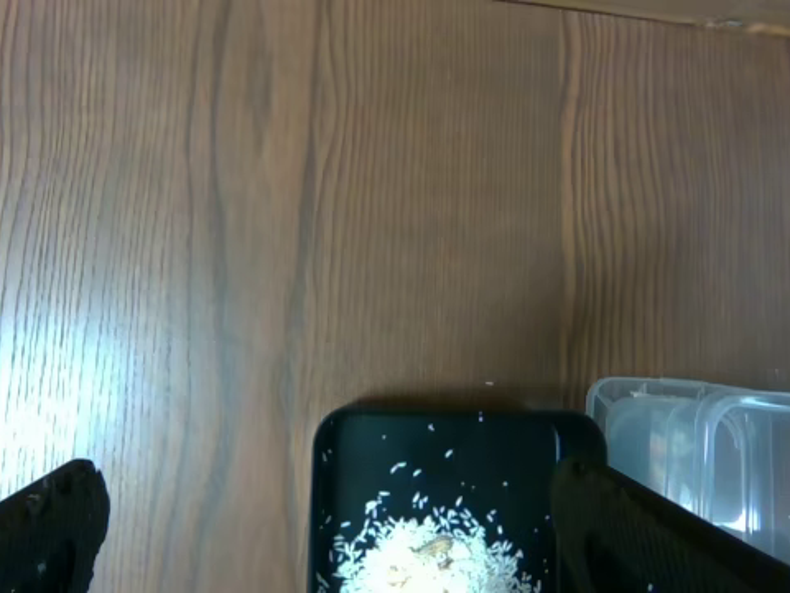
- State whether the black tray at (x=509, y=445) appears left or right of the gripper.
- right
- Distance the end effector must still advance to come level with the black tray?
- 8.5 inches
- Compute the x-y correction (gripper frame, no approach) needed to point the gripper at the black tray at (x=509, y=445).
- right by 5.0 inches, down by 7.2 inches
